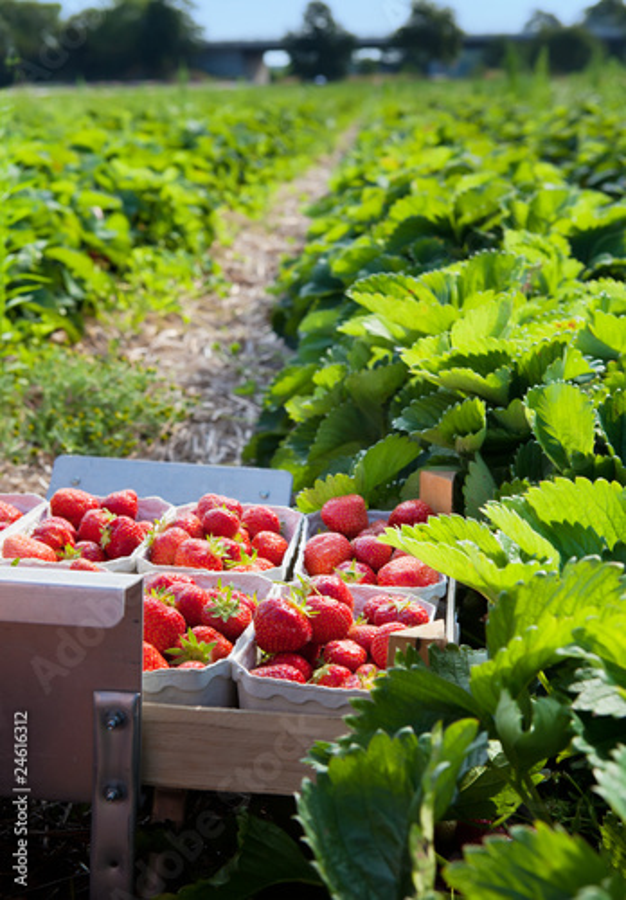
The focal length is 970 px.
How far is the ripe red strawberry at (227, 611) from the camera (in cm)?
196.9
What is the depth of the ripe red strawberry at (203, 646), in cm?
189.2
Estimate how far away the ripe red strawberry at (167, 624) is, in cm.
188.0
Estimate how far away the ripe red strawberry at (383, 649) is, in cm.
191.1
